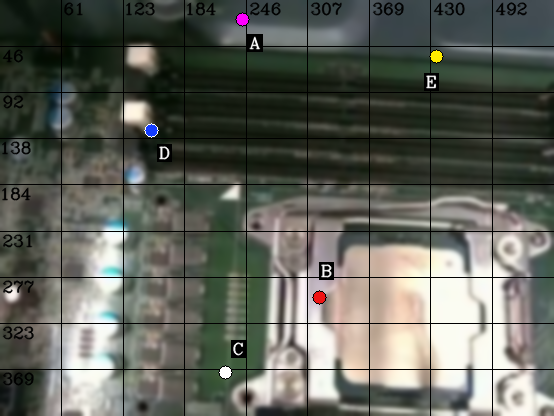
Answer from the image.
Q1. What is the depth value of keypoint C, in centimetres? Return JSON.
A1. {"estimate_cm": 17.5}

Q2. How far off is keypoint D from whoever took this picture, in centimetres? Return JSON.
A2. {"estimate_cm": 18.0}

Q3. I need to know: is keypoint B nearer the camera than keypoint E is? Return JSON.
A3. {"estimate": true}

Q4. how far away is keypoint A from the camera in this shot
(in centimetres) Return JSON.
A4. {"estimate_cm": 19.4}

